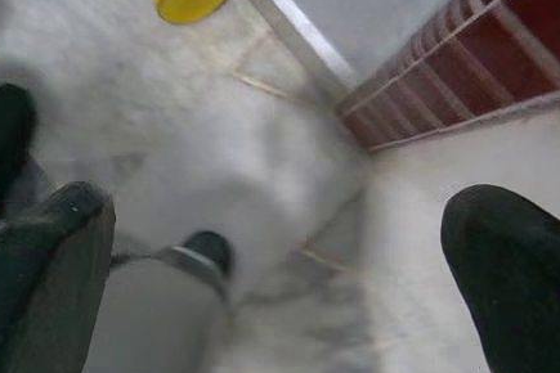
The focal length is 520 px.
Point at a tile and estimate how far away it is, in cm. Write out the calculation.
Pixel: (485, 39)
Endpoints: (472, 23), (536, 95)
Size in pixels = √((536 - 472)² + (95 - 23)²) = 96 px
Real size ≈ 4.3 cm
Depth = focal length × real size / size in pixels = 520 × 4.3 / 96 = 23.3 cm
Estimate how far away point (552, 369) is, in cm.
7.1
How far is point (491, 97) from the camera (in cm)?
27.0
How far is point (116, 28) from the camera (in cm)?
63.4
